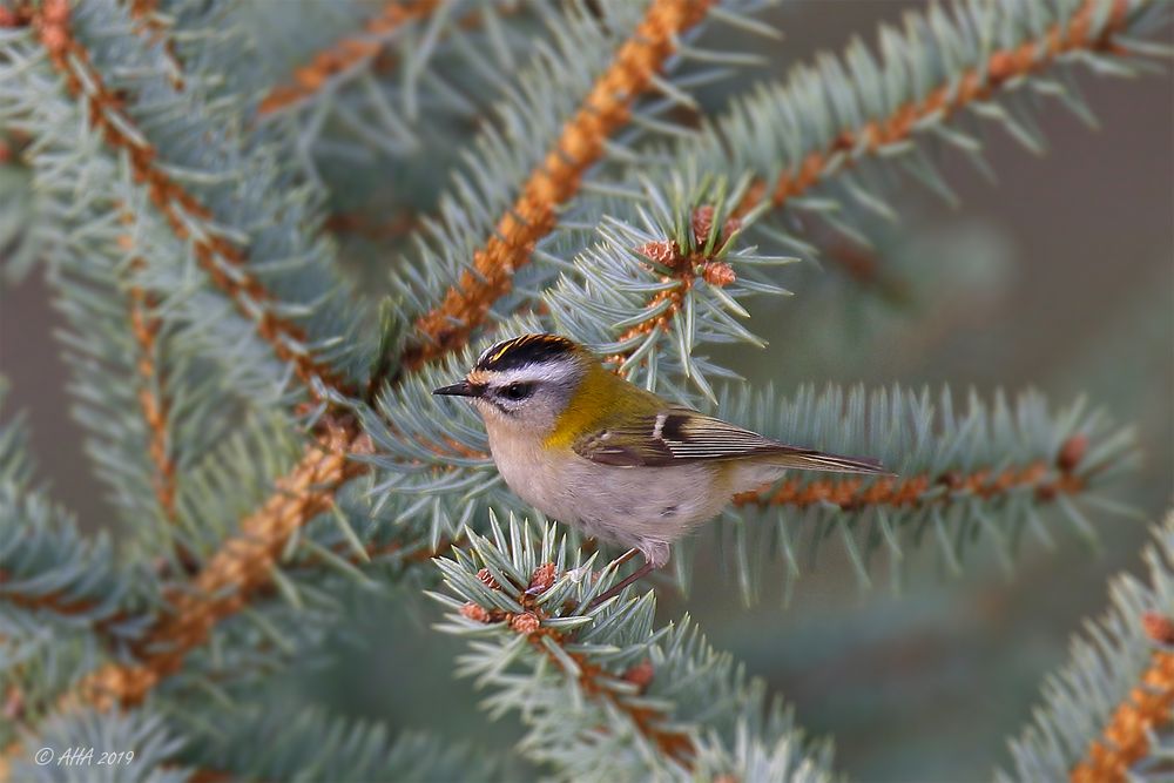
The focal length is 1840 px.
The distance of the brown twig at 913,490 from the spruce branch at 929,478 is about 0.6 centimeters.
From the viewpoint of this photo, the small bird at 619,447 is 37.8 centimeters away.
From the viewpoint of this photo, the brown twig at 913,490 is 37.2 centimeters away.
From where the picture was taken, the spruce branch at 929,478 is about 37.6 centimeters away.
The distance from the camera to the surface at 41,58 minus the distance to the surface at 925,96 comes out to -7.0 centimeters.
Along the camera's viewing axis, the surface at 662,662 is 33.8 centimeters out.
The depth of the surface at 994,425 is 39.3 centimeters.
